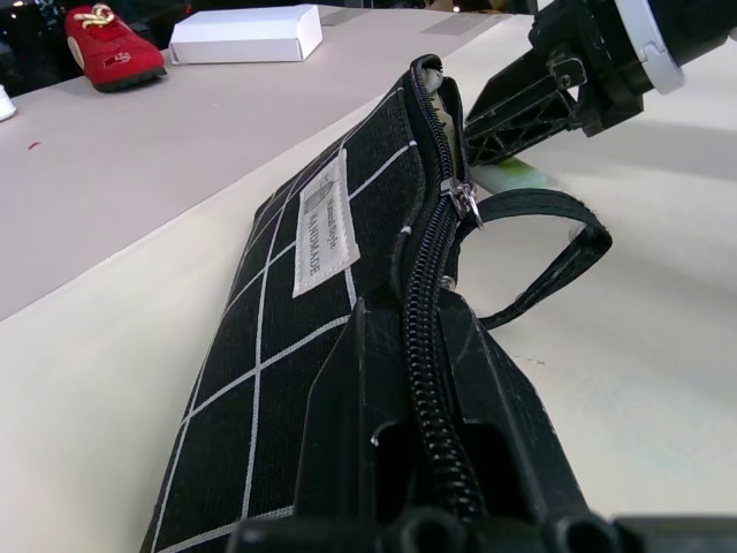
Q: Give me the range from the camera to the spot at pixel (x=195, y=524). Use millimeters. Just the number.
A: 118
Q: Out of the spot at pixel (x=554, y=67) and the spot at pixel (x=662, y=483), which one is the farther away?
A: spot at pixel (x=554, y=67)
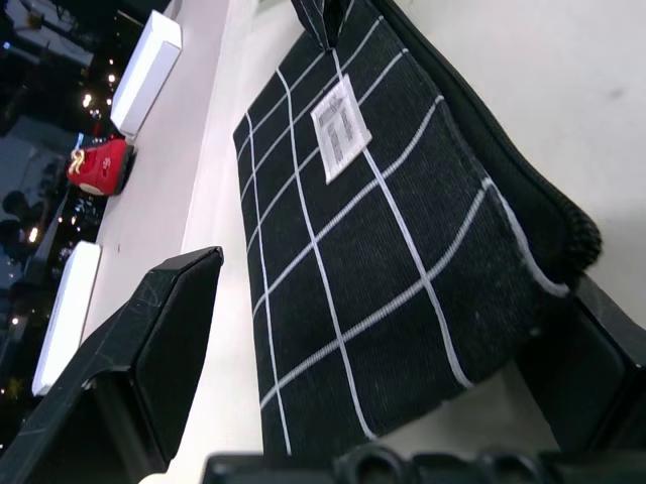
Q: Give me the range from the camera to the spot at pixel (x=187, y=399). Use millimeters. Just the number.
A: 80
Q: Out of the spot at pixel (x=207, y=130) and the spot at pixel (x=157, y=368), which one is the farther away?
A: spot at pixel (x=207, y=130)
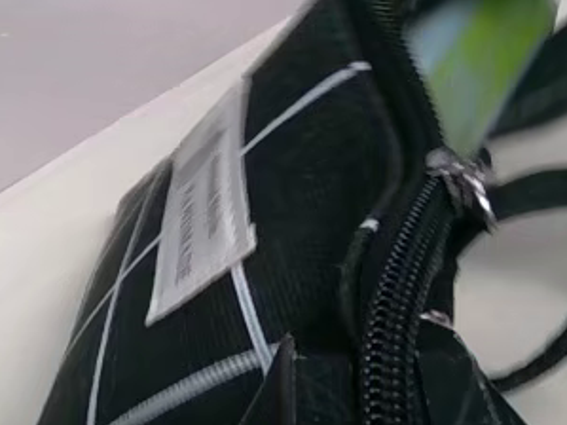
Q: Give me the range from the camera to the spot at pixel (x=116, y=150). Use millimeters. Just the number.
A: 318
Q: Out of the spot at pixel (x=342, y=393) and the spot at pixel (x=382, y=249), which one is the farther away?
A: spot at pixel (x=382, y=249)
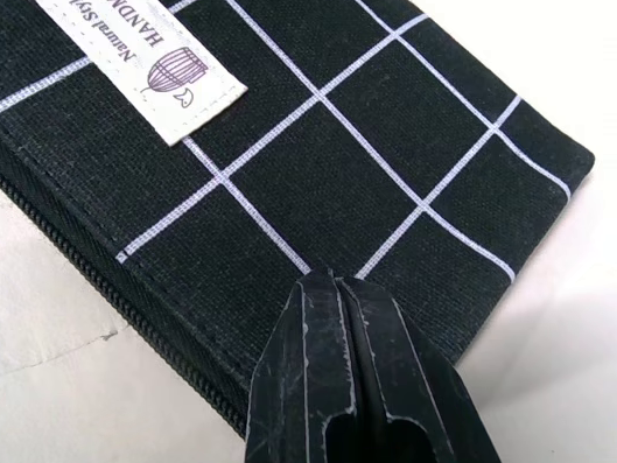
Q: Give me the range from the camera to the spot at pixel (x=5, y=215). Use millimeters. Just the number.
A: 106
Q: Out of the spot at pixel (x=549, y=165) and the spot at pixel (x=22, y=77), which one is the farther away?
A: spot at pixel (x=549, y=165)
